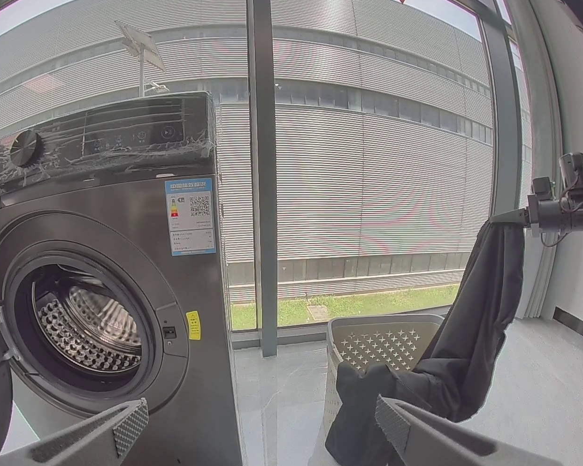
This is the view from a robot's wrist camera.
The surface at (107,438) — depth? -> approximately 4.8 cm
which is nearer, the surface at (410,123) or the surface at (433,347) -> the surface at (433,347)
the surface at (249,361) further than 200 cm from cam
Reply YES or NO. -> NO
